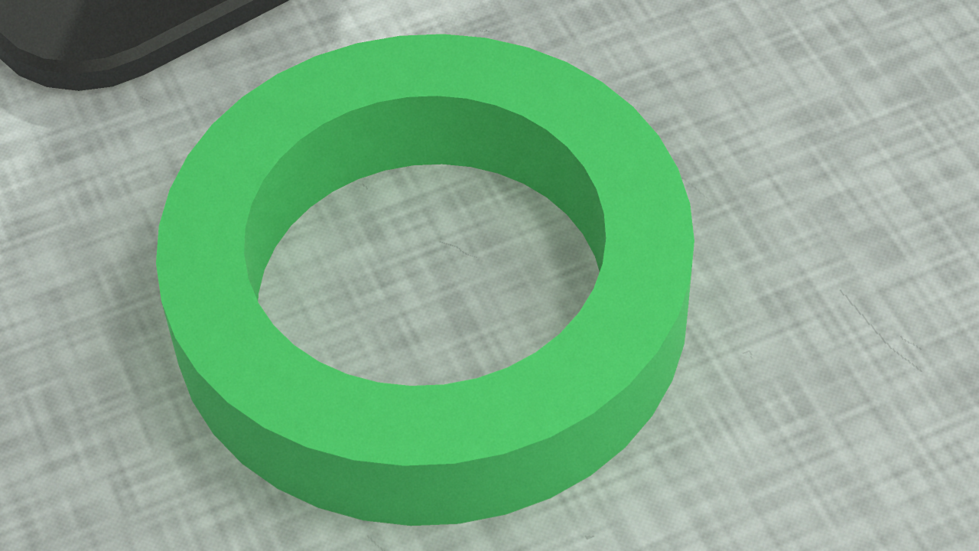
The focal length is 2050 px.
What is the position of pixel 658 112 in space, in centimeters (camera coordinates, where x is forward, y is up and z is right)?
(48.0, 3.8, 4.0)

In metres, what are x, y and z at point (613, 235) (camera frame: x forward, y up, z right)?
(0.429, 0.008, 0.026)

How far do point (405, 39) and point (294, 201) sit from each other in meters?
0.044

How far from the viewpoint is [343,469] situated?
403 mm

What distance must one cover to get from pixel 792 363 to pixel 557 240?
60 mm

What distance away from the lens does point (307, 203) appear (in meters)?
0.464

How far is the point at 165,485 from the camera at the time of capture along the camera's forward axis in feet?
1.392

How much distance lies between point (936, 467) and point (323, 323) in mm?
134

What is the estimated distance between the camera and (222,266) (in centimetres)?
42.7

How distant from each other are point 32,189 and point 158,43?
0.152 ft

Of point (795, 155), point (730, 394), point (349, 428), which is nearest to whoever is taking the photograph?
point (349, 428)

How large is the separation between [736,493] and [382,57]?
0.126 meters

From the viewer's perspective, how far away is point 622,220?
0.431m

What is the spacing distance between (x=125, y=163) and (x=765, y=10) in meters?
0.158

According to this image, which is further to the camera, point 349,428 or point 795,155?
point 795,155

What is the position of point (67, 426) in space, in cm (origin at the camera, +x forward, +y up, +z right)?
(43.3, -3.2, -8.9)

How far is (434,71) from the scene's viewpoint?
1.500 ft

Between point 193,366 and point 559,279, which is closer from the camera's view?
point 193,366

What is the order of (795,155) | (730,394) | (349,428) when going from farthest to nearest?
(795,155) > (730,394) > (349,428)

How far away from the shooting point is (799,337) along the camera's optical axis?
17.39 inches

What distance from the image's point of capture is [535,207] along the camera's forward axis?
464 millimetres

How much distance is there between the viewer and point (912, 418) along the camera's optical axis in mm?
429
